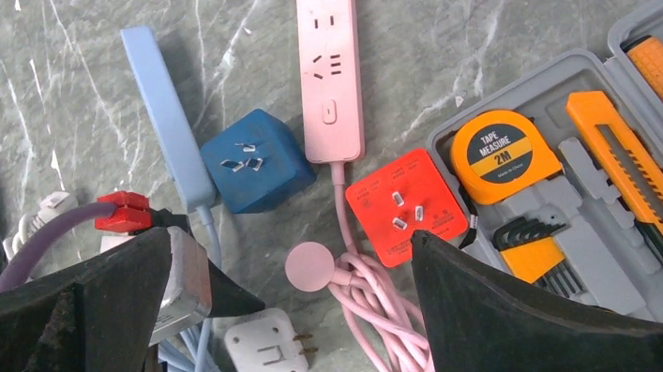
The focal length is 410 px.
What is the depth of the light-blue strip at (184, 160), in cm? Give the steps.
Real size: about 21.1 cm
Endpoints: (131, 28), (221, 250)
Size in pixels = sqrt((221 - 131)^2 + (250 - 28)^2) = 240 px
Distance from the camera = focal length * real size / size in pixels = 410 * 21.1 / 240 = 36.0 cm
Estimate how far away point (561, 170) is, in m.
0.267
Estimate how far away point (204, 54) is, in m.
0.383
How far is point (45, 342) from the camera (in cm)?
7.7
